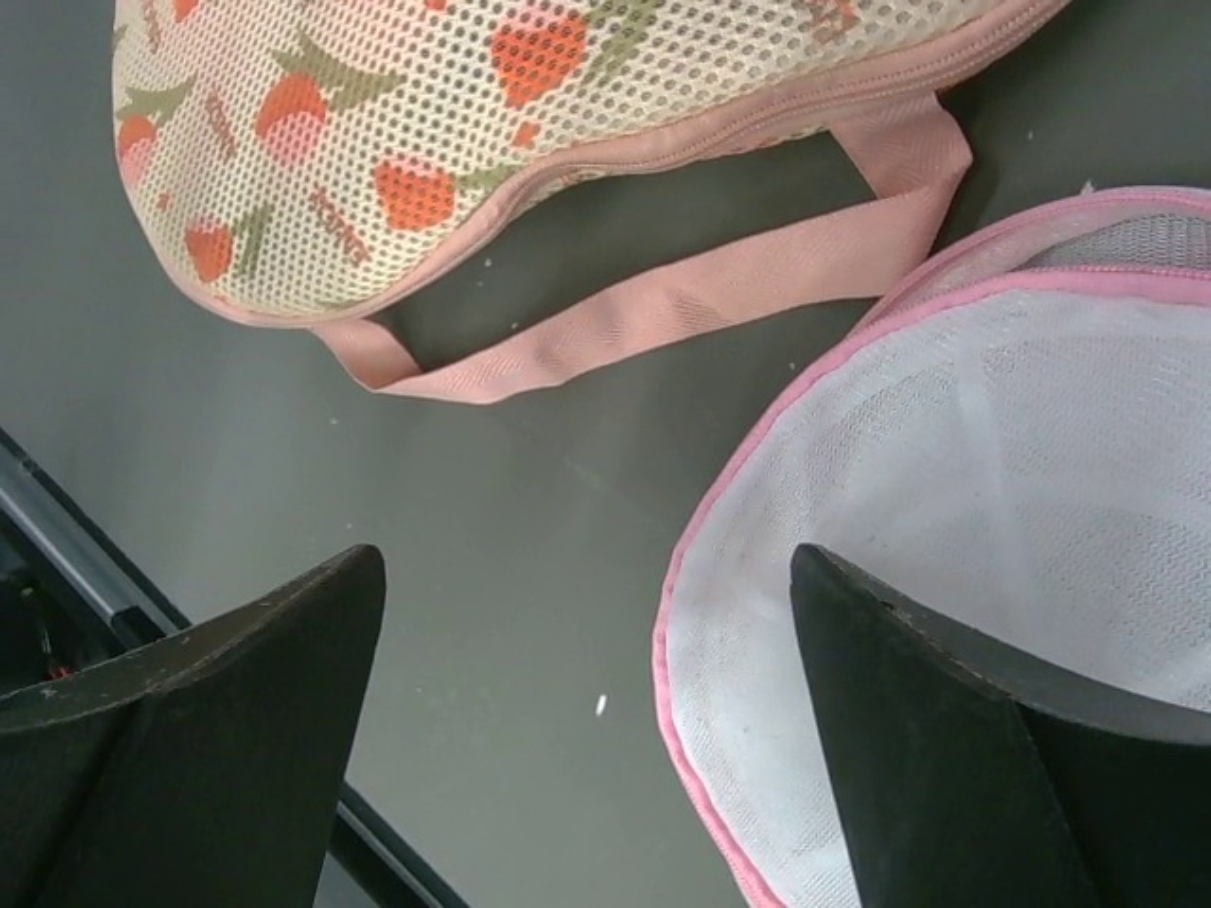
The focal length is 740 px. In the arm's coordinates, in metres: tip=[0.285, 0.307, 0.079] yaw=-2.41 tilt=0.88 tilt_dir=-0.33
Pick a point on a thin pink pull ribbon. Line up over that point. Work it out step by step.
Thin pink pull ribbon: at (852, 254)
Spot straight below the gripper: (709, 506)
Offset right in the image: about 0.039 m
Offset up in the image: about 0.064 m
Image right, in the arm's axes = (cos(yaw), sin(yaw)) = (cos(-2.41), sin(-2.41)) = (-0.744, -0.668)
Image up, in the arm's axes = (-sin(yaw), cos(yaw)) = (0.668, -0.744)
Move = offset right * image right + offset up * image up = 0.039 * (-0.744, -0.668) + 0.064 * (0.668, -0.744) = (0.014, -0.074) m
Goal = tip + move = (0.285, 0.307) + (0.014, -0.074) = (0.299, 0.233) m
Distance to move = sqrt(0.014^2 + (-0.074)^2) = 0.075 m
Already lined up (within 0.02 m)? 0.075 >= 0.02, so no
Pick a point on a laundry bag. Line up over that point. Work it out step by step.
Laundry bag: at (322, 152)
Spot straight below the gripper: (709, 506)
Offset right in the image: about -0.083 m
Offset up in the image: about 0.092 m
Image right, in the arm's axes = (cos(yaw), sin(yaw)) = (cos(-2.41), sin(-2.41)) = (-0.744, -0.668)
Image up, in the arm's axes = (-sin(yaw), cos(yaw)) = (0.668, -0.744)
Move = offset right * image right + offset up * image up = -0.083 * (-0.744, -0.668) + 0.092 * (0.668, -0.744) = (0.123, -0.013) m
Goal = tip + move = (0.285, 0.307) + (0.123, -0.013) = (0.408, 0.294) m
Distance to move = sqrt(0.123^2 + (-0.013)^2) = 0.124 m
Already lined up (within 0.02 m)? 0.124 >= 0.02, so no
